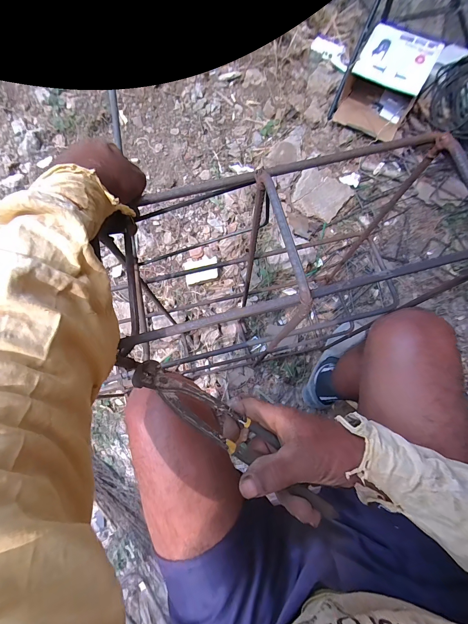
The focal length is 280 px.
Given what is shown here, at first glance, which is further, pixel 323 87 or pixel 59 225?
pixel 323 87

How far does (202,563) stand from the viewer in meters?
0.30

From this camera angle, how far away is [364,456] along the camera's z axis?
242 millimetres

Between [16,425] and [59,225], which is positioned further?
[59,225]

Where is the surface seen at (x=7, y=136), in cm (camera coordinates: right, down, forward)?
(-78.2, -60.8, 96.4)

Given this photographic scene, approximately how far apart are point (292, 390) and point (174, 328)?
609 mm

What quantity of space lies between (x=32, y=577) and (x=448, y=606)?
404 mm

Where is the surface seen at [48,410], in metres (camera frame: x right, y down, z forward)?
(-0.089, 0.047, 0.133)

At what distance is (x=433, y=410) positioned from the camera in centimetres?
31.3

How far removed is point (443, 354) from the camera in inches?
12.72

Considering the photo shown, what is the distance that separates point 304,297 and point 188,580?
0.33 m

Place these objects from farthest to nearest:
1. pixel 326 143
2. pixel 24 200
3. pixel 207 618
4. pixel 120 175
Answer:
pixel 326 143 > pixel 207 618 > pixel 120 175 > pixel 24 200

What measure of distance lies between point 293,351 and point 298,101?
0.89 meters

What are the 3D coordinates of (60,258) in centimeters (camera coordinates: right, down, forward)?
(-10.6, -3.3, 17.0)

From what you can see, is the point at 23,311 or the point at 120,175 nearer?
the point at 23,311

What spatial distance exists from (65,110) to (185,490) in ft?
4.09

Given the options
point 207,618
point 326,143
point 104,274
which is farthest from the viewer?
point 326,143

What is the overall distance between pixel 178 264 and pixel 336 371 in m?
0.57

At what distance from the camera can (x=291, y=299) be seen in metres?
0.24

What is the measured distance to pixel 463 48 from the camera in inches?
38.08

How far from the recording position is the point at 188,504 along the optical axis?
30.0 cm

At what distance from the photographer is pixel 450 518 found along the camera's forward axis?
236 mm

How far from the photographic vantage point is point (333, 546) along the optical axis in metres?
0.35
